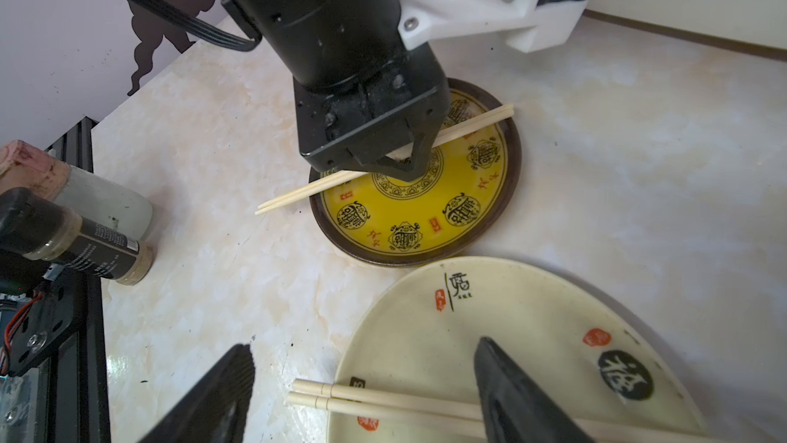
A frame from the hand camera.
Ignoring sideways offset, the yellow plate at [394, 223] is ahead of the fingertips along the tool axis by 0.112 m.
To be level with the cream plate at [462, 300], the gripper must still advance 0.060 m.
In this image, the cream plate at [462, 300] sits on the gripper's right.
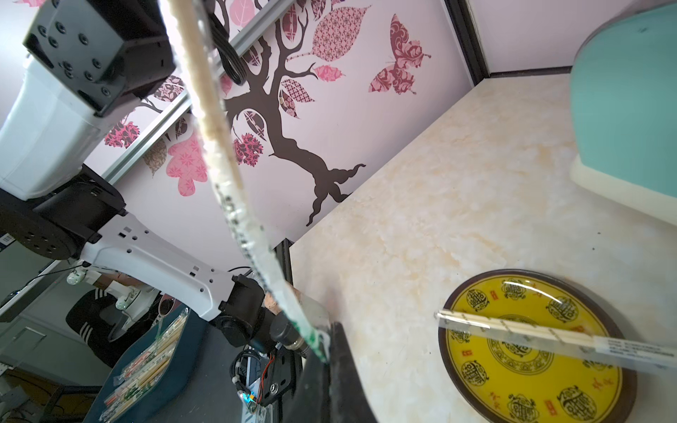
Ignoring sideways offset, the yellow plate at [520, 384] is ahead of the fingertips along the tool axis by 0.070 m.
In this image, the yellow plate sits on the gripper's right.
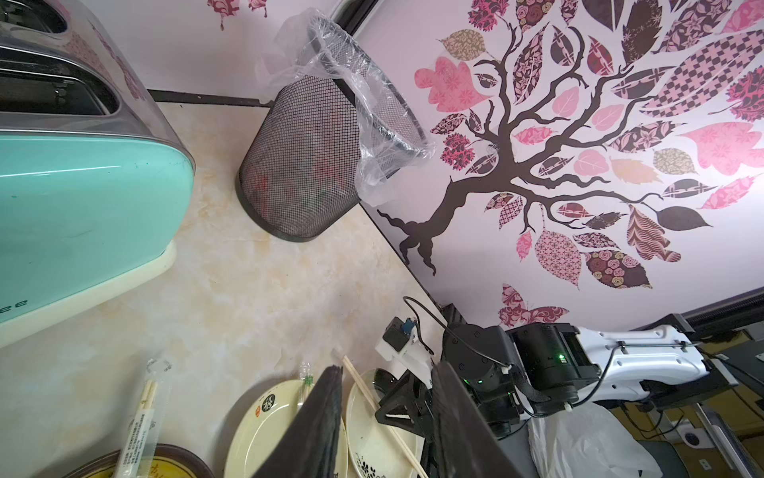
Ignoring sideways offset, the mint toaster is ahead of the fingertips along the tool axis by 0.094 m.
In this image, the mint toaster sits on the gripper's left.
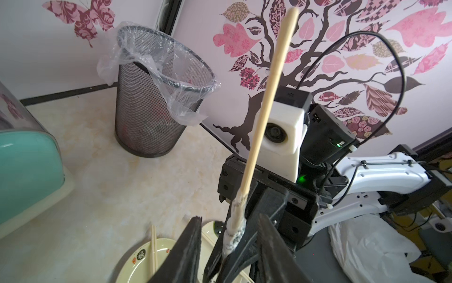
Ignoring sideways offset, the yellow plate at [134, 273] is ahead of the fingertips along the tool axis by 0.098 m.
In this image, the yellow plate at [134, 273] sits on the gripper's left.
